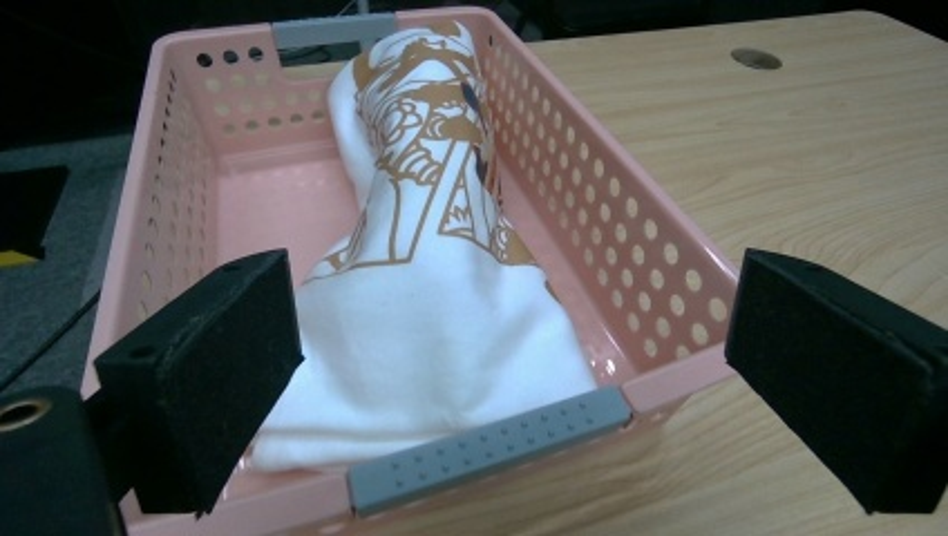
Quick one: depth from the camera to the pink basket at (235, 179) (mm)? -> 325 millimeters from the camera.
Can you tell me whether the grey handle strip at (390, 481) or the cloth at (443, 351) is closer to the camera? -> The grey handle strip is closer.
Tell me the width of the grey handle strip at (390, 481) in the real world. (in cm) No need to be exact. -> Maybe 1 centimeter.
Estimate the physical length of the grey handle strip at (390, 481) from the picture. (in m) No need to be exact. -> Probably 0.08 meters.
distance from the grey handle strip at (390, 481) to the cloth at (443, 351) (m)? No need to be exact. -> They're about 0.07 meters apart.
